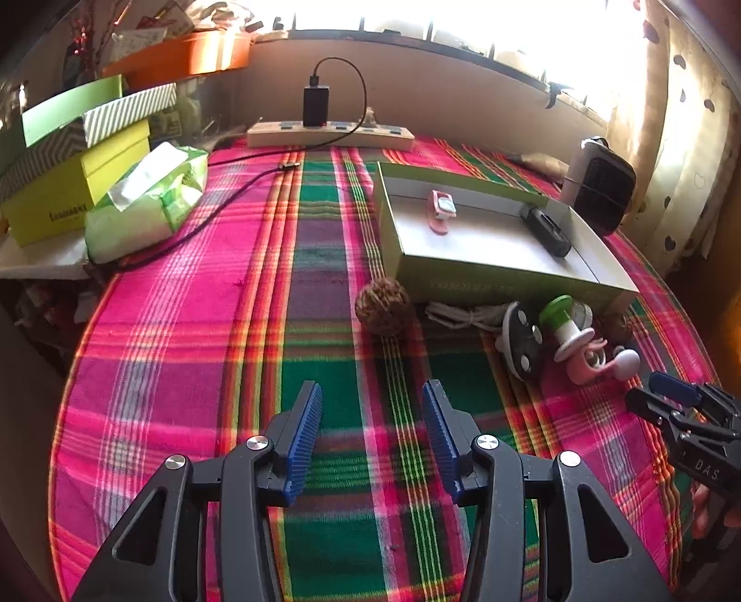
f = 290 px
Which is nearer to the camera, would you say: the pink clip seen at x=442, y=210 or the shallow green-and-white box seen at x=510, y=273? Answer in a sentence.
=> For the pink clip seen at x=442, y=210 versus the shallow green-and-white box seen at x=510, y=273, closer to the camera is the shallow green-and-white box.
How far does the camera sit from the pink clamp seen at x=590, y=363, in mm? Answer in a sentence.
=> In this image, the depth of the pink clamp seen at x=590, y=363 is roughly 147 mm.
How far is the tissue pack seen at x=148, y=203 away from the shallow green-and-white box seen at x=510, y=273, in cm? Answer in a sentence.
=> Measured point to point, the tissue pack seen at x=148, y=203 and the shallow green-and-white box seen at x=510, y=273 are 25.3 cm apart.
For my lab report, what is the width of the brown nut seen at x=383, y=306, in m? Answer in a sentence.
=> The width of the brown nut seen at x=383, y=306 is 0.029 m.
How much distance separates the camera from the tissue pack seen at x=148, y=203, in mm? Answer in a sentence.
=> Along the camera's viewing axis, the tissue pack seen at x=148, y=203 is 151 mm out.
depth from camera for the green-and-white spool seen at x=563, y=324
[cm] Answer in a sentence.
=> From the viewpoint of this photo, the green-and-white spool seen at x=563, y=324 is 14.7 cm away.
